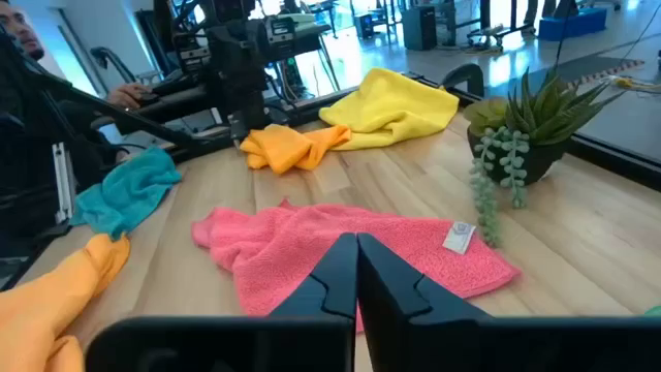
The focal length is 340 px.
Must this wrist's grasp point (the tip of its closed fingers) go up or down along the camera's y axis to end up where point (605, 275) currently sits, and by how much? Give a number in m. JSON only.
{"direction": "down", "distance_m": 0.049}

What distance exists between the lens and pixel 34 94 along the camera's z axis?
0.583 meters

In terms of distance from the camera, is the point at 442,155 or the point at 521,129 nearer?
the point at 521,129

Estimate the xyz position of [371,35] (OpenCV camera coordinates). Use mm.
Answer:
(647, -2356, 5177)

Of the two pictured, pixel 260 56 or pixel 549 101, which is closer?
pixel 549 101

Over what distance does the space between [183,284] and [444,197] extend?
30.7 centimetres

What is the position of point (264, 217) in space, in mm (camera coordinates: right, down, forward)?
(-74, 34, 387)

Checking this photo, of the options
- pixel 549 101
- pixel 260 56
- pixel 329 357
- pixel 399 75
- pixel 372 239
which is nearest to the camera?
pixel 329 357

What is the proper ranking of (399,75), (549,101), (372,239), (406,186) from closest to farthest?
1. (372,239)
2. (549,101)
3. (406,186)
4. (399,75)

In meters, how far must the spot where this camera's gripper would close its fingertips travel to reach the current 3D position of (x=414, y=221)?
0.247

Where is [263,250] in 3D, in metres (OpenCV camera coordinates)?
(-0.064, 0.061, 0.328)

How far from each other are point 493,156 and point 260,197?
0.309 metres

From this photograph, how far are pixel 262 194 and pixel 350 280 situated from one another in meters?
0.438

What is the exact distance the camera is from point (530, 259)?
0.285m

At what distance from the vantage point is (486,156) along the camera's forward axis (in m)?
0.356

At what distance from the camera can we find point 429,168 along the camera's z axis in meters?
0.454

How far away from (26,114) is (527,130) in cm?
80.2

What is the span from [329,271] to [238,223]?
1.109 ft

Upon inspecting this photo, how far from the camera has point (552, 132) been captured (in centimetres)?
32.0

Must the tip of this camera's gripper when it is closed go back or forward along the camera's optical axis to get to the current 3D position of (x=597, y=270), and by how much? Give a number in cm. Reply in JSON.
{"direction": "forward", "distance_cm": 15.2}

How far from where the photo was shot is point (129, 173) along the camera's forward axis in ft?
1.944

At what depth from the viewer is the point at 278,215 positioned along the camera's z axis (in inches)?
14.89

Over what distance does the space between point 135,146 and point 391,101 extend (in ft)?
2.046

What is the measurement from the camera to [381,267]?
0.081 meters

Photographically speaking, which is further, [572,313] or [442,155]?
[442,155]

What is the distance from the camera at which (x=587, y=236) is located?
0.960ft

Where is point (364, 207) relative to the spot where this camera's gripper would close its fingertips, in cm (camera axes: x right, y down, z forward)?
(3.2, 0.5, 30.2)
